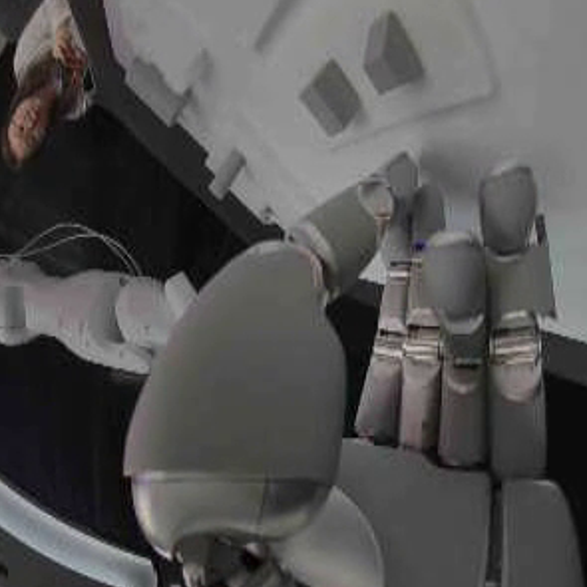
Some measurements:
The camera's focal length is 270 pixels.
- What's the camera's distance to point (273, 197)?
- Close to 30.1 centimetres.
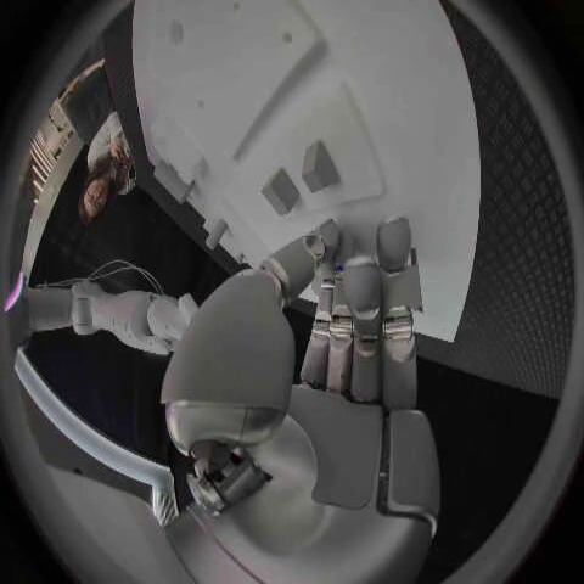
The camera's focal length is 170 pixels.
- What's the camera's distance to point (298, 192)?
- Close to 11.4 centimetres.
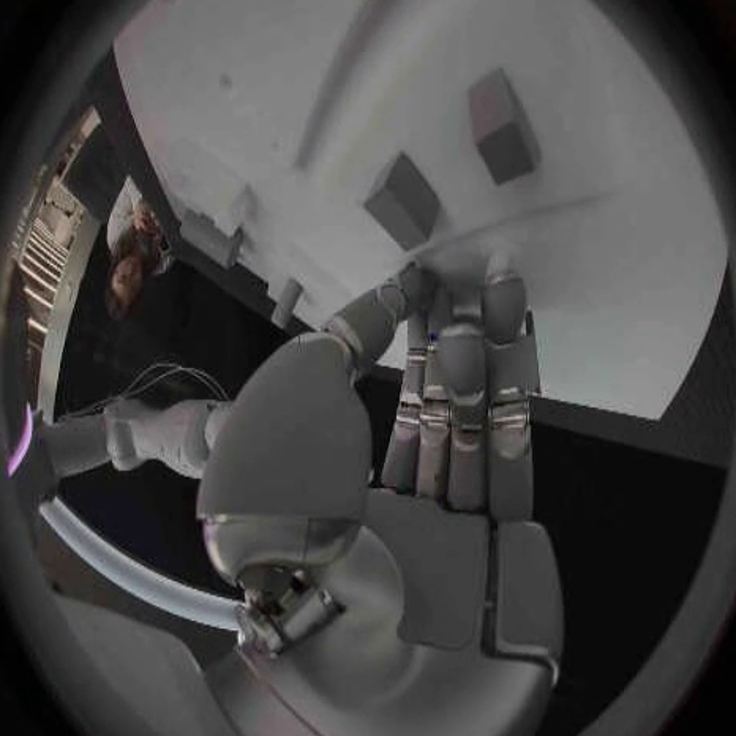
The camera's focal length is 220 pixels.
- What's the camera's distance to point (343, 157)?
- Close to 7.2 centimetres.
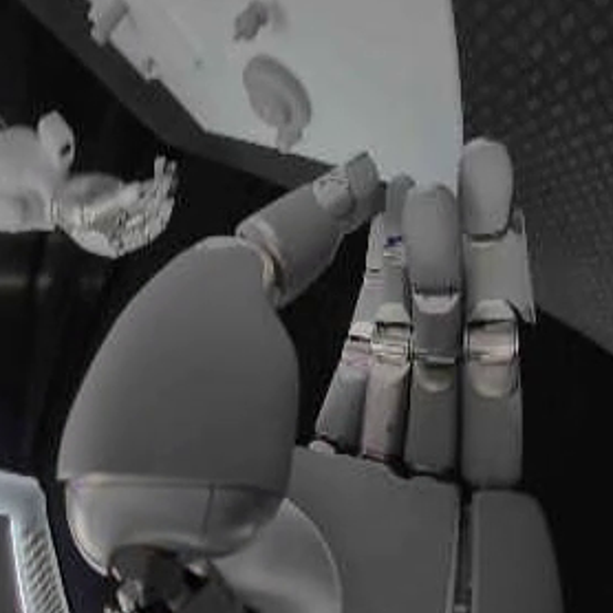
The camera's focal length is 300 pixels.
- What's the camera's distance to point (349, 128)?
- Close to 21.3 centimetres.
